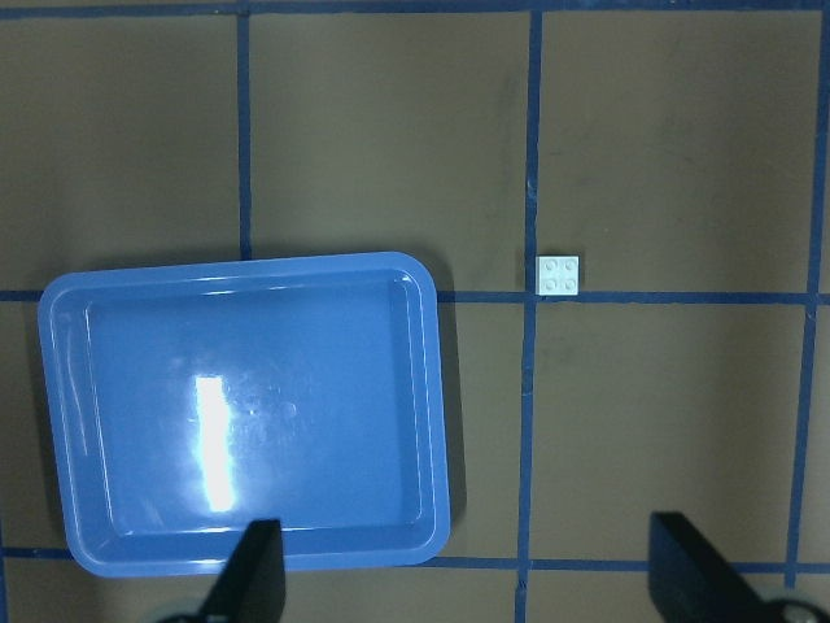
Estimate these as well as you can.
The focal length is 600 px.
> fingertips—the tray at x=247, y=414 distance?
41.3 cm.
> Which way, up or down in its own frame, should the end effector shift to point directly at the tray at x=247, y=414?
Down.
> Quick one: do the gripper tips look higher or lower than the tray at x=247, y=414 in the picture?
Lower.
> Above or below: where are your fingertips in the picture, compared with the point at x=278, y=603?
Above.
